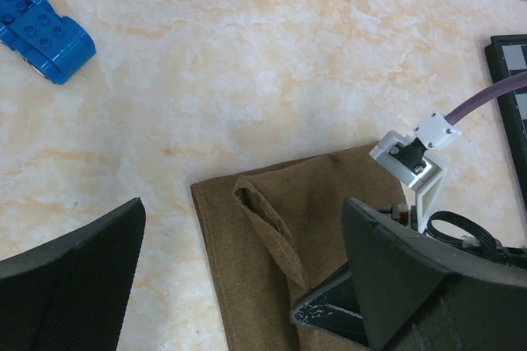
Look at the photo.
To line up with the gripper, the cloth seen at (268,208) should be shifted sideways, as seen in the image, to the left.
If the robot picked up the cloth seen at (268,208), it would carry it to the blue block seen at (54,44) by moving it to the left in the frame.
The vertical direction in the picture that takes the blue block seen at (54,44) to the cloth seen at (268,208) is down.
